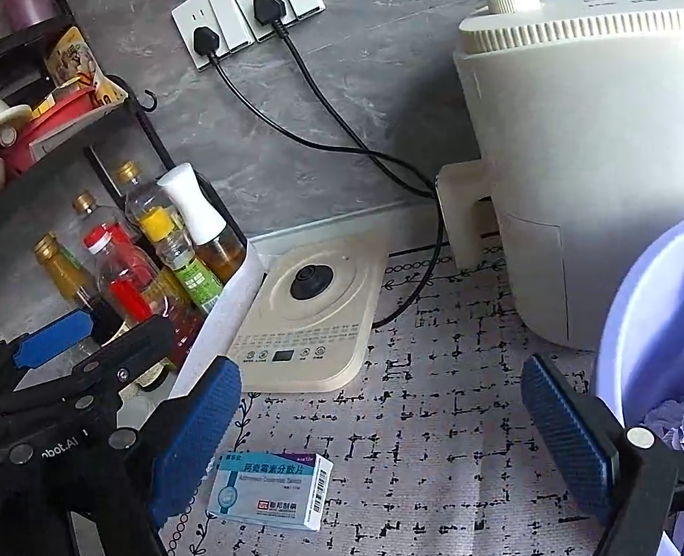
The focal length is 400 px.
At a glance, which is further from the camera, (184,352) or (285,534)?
(184,352)

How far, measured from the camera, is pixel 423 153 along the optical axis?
43.4cm

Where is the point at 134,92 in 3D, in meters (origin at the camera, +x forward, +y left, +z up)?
(0.459, 0.296, 0.249)

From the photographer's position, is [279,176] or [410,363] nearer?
[410,363]

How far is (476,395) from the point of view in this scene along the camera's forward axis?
308mm

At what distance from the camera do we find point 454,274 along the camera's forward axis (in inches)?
16.90

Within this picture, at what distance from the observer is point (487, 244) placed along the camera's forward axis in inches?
17.18

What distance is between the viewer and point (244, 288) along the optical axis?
0.548 metres

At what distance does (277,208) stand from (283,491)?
37.2 centimetres

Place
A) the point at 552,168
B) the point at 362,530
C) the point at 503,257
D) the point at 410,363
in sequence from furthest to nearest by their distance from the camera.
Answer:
1. the point at 503,257
2. the point at 410,363
3. the point at 362,530
4. the point at 552,168

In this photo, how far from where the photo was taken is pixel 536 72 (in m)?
0.159

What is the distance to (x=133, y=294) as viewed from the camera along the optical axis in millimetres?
429

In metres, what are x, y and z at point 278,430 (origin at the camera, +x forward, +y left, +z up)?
(0.369, 0.064, -0.149)

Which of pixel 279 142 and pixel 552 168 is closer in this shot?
pixel 552 168

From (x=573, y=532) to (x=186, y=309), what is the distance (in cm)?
47.4

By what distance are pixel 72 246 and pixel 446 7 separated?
1.967 feet

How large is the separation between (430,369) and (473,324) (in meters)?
0.061

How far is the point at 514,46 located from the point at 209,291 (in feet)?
1.499

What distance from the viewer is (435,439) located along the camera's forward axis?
29.5cm

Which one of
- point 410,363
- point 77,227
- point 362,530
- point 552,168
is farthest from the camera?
point 77,227

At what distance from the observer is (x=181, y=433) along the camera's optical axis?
8.3 centimetres

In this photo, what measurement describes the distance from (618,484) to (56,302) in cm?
63.5

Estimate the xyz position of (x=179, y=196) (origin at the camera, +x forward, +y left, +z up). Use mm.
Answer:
(471, 208, 100)
